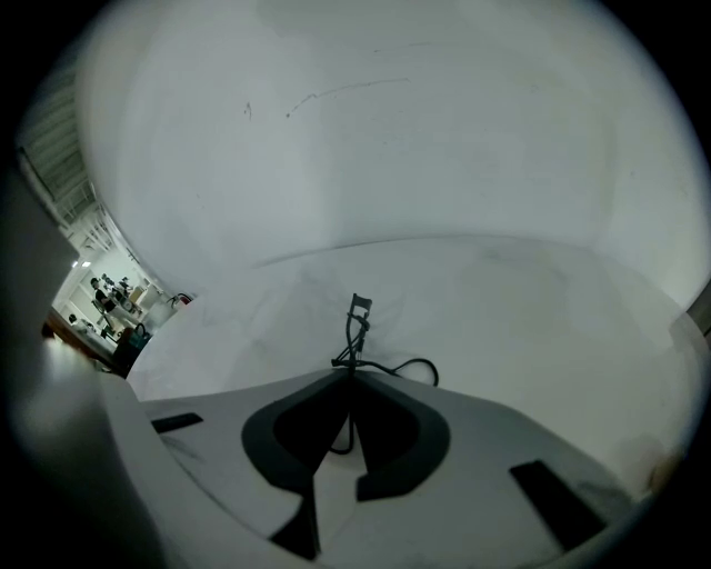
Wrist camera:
relative depth the point at (233, 219) wrt the eyelash curler at (356, 333): 5.8 inches.
the eyelash curler at (356, 333) to the point at (213, 369) dist: 6.0 inches.
depth at the point at (443, 241): 7.1 inches.
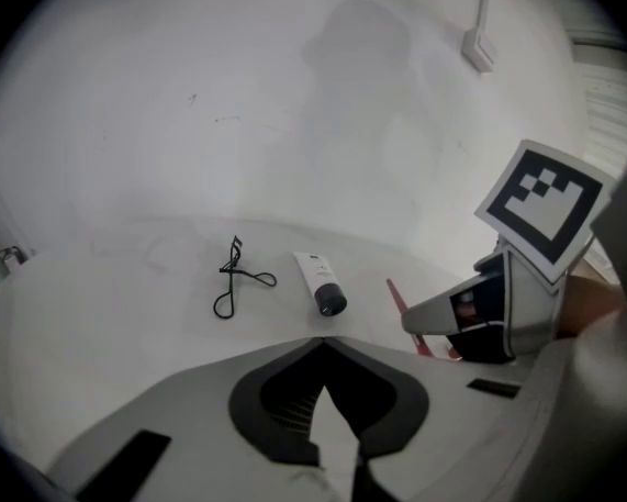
relative depth the point at (216, 227) wrt the point at (449, 350): 3.7 inches.
the curler at (232, 271) to the point at (449, 350) dist: 12.1 inches.
depth at the curler at (232, 271): 7.3 inches.
